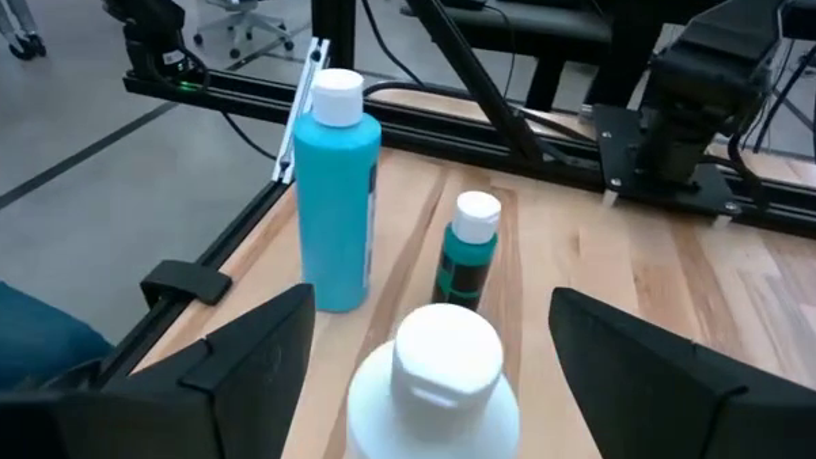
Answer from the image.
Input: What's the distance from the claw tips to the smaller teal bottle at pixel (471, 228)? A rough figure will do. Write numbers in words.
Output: sixteen centimetres
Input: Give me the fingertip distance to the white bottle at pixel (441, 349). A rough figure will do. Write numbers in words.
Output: one centimetre
